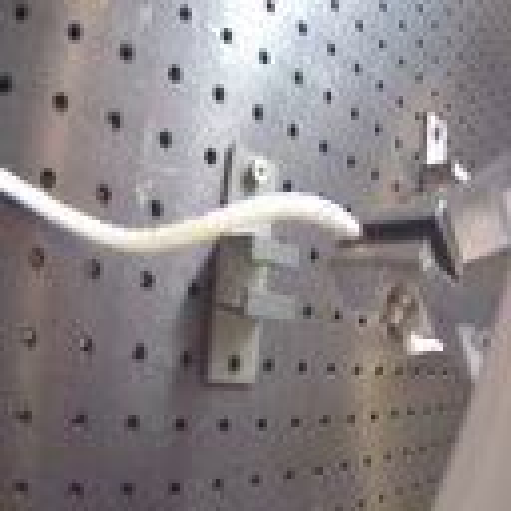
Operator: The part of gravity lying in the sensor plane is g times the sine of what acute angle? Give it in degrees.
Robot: ~36°
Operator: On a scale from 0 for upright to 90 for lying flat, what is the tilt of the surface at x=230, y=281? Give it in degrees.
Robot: ~87°
